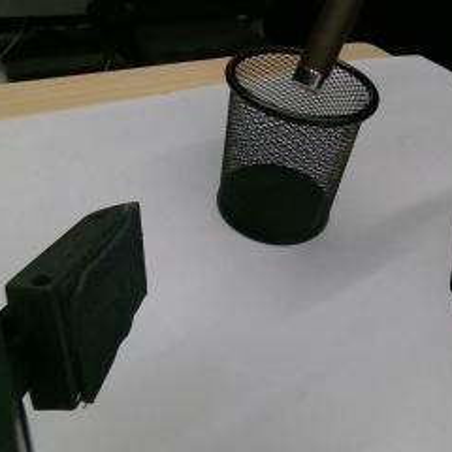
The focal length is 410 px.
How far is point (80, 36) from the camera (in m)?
1.903
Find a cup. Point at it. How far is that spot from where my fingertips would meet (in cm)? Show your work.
Where the fingertips would meet: pixel (309, 233), depth ≈ 11.2 cm
Cup: pixel (294, 123), depth ≈ 21.1 cm
Forward = object depth - fingertip depth = 21.1 - 11.2 = 9.9 cm
Right of the fingertips ≈ 0.1 cm
Down from the fingertips ≈ -5.5 cm
Total distance = √(forward² + right² + down²) = √(9.9² + 0.1² + (-5.5)²) = 11.3 cm
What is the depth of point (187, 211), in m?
0.286
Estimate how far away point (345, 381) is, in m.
0.215
